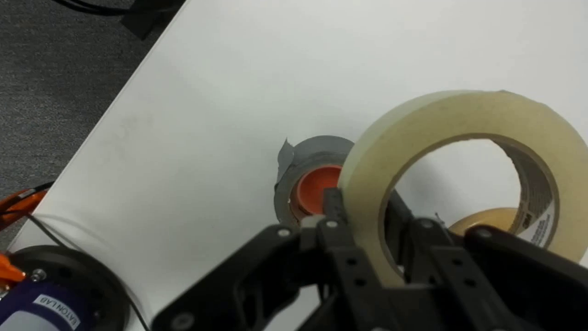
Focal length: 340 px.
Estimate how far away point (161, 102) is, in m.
0.33
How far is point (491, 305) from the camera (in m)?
0.08
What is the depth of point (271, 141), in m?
0.34
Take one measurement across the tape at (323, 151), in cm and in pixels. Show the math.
Physical size: about 8.8 cm
Edge pixels: (275, 209), (325, 135)
Size in pixels = sqrt((325 - 275)^2 + (209 - 135)^2) = 89 px
